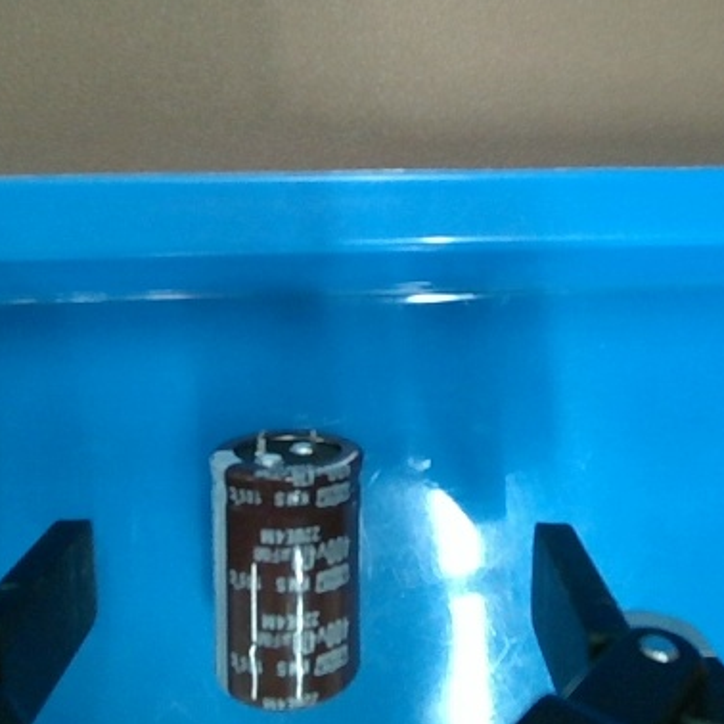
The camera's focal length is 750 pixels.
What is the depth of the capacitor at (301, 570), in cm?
15.3
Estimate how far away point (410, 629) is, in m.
0.17
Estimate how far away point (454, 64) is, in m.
0.16
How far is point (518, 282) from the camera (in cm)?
16.1
